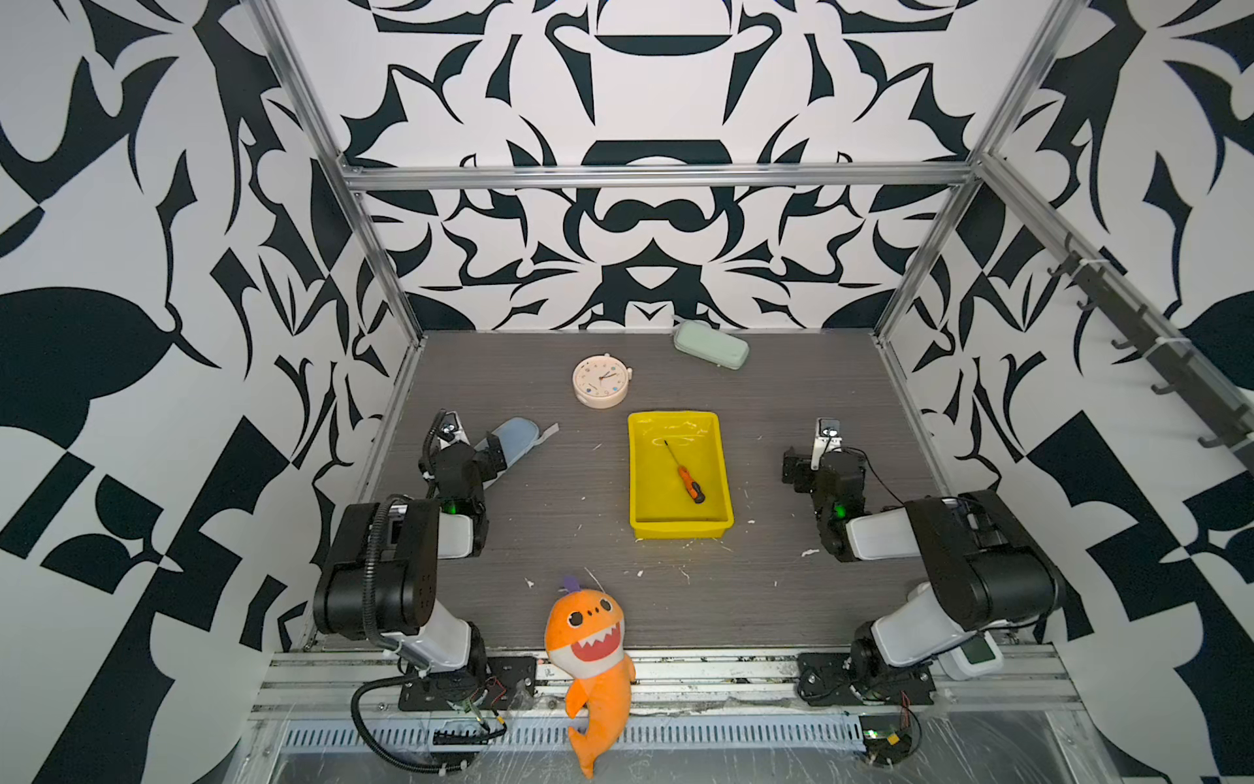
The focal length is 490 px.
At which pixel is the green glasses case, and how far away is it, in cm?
(727, 351), 116.8 cm
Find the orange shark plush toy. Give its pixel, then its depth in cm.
(584, 630), 71.5 cm
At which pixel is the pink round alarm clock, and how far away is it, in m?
(601, 381), 1.107 m
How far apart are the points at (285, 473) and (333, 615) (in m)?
0.476
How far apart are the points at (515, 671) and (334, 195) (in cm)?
92.3
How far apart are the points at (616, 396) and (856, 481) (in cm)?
51.3
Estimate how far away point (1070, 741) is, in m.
0.705
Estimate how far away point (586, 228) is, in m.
1.069
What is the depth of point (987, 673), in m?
0.740
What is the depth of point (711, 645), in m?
0.792
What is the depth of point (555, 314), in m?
1.251
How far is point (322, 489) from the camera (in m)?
0.913
